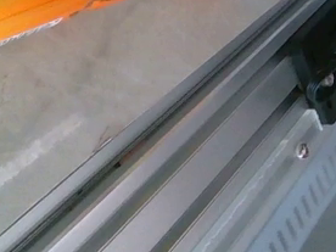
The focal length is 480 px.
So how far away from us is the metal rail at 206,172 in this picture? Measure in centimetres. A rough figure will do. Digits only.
26
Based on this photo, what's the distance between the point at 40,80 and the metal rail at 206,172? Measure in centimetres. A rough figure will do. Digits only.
11
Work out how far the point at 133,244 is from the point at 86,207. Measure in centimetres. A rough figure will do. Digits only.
3
